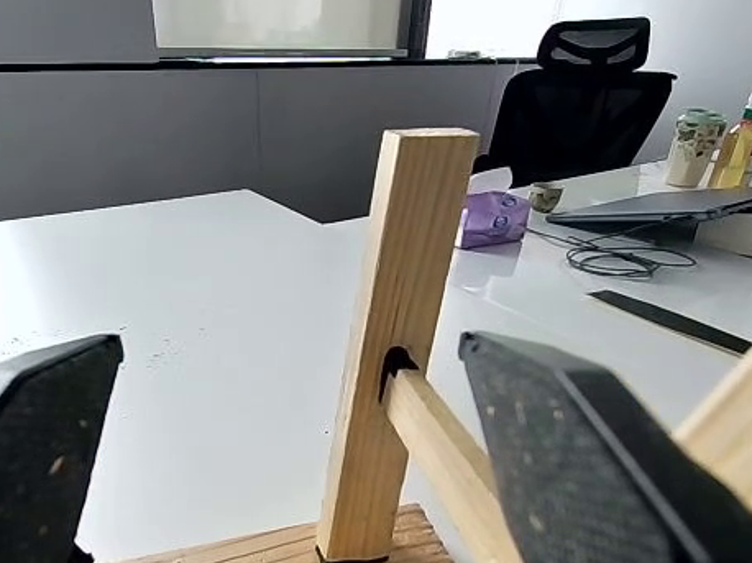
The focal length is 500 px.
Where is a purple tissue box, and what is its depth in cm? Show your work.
Position in the image: (493, 215)
Opposite edges: (490, 244), (499, 191)
Size in the image = √((499 - 490)² + (244 - 191)²) = 54 px
Physical size ≈ 8.1 cm
Distance = focal length · physical size / size in the image = 500 · 8.1 / 54 = 75.0 cm
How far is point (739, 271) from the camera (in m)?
0.654
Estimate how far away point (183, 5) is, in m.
1.461
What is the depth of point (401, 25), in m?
1.841
